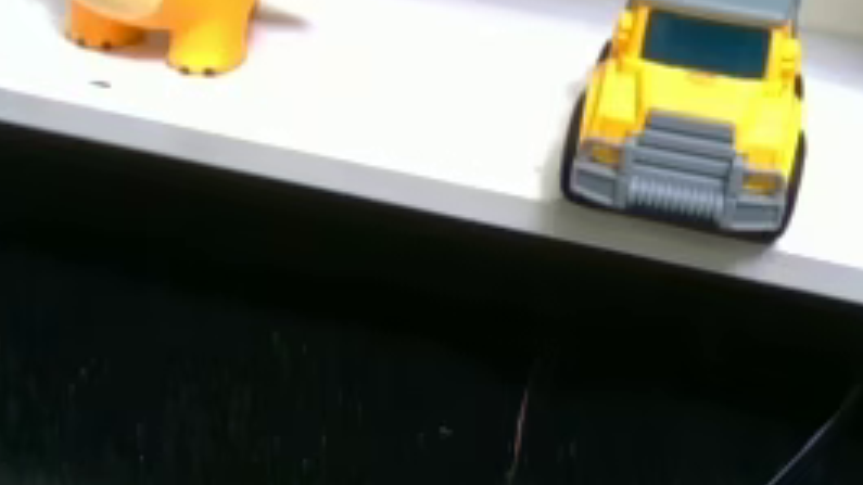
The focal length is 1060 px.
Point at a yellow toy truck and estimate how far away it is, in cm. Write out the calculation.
Position in the image: (685, 141)
Endpoints: (605, 50), (803, 89)
Size in the image = sqrt((803 - 605)**2 + (89 - 50)**2) = 202 px
Real size ~ 5.3 cm
Distance from the camera = focal length * real size / size in the image = 1060 * 5.3 / 202 = 27.8 cm
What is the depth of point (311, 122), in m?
0.327
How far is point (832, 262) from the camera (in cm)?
29.6
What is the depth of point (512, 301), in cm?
42.6
